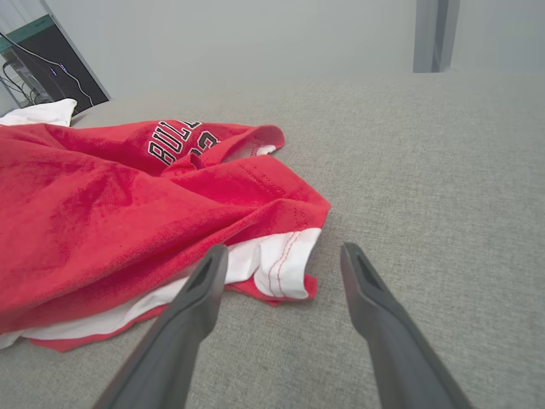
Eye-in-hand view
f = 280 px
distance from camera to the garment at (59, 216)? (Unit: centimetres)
14.8
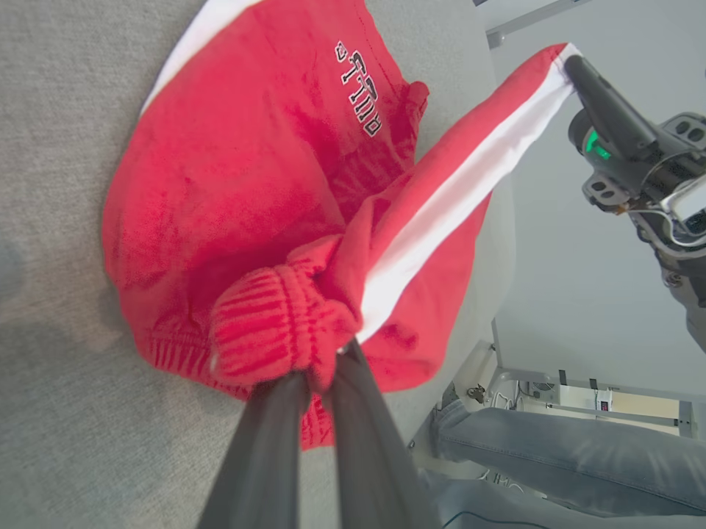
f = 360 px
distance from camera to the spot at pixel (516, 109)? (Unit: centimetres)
20.4
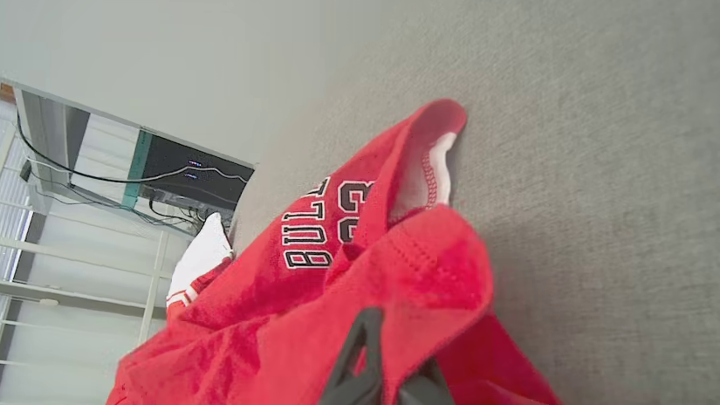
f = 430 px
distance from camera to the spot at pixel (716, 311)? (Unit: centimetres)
8.9
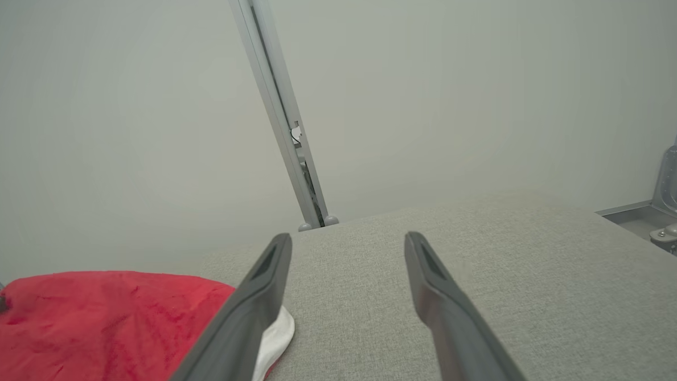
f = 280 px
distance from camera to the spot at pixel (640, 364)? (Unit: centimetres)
16.4
